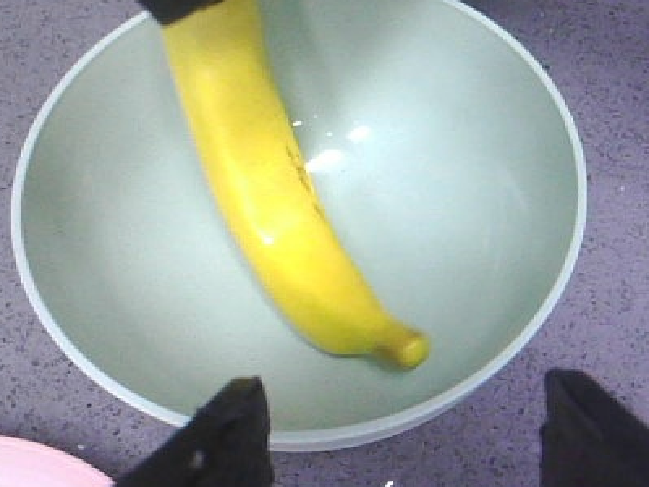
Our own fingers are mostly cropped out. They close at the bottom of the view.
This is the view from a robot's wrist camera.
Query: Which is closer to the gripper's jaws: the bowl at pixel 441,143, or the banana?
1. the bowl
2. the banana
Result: 2
